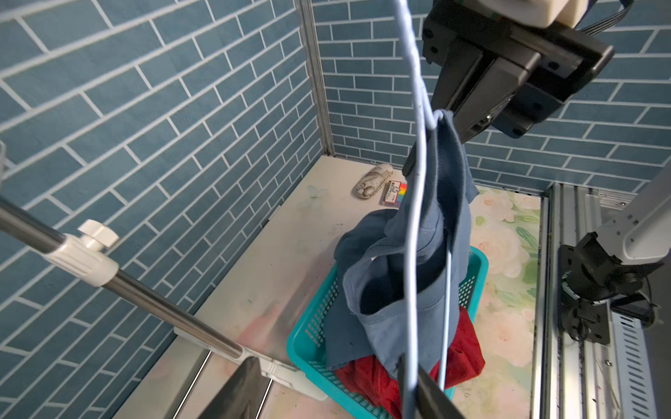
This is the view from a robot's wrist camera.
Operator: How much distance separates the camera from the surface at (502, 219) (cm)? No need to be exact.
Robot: Roughly 63 cm.
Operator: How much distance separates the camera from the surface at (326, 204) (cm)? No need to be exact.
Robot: Roughly 76 cm.
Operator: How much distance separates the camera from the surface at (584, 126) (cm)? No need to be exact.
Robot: Roughly 55 cm.
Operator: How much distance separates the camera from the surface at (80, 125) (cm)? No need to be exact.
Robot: Roughly 34 cm.
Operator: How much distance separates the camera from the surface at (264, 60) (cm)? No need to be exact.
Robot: Roughly 61 cm.
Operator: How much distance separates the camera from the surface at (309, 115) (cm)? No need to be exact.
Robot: Roughly 84 cm.
